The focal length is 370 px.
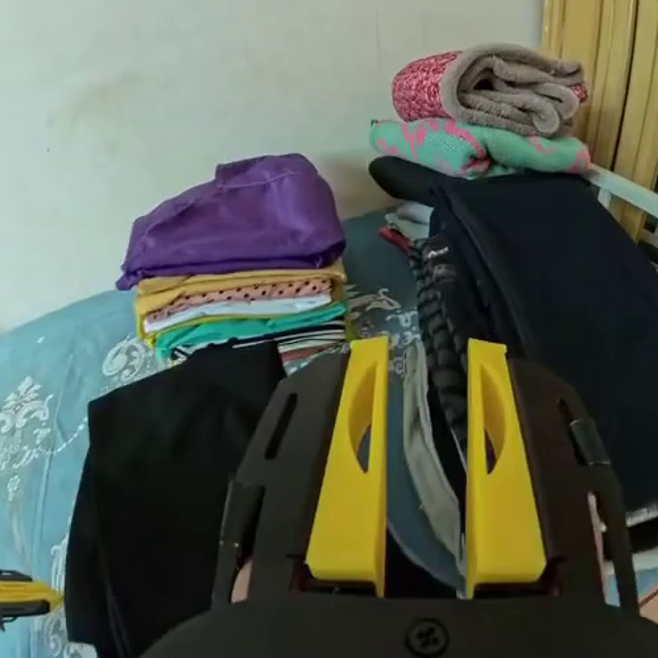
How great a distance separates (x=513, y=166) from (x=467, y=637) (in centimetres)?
54.8

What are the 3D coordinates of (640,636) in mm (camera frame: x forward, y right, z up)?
(29, 43, -47)

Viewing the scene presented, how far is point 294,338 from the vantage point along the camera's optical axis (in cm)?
48.1

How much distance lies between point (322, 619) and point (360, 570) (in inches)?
0.54

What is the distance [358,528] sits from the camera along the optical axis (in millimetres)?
64

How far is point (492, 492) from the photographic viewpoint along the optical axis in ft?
0.210

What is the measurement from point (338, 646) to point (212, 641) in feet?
0.066

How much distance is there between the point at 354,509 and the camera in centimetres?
6.8

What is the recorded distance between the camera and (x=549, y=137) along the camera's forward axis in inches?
16.88

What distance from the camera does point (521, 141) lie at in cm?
42.7

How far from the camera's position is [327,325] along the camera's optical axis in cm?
48.4

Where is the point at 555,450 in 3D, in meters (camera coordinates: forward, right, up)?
(0.068, 0.049, -0.027)

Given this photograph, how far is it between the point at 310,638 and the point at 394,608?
0.014m

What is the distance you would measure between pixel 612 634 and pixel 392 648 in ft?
0.110

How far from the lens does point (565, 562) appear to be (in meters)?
0.048

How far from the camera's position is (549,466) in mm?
65

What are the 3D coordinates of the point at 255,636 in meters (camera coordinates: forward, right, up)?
(0.045, -0.014, -0.045)
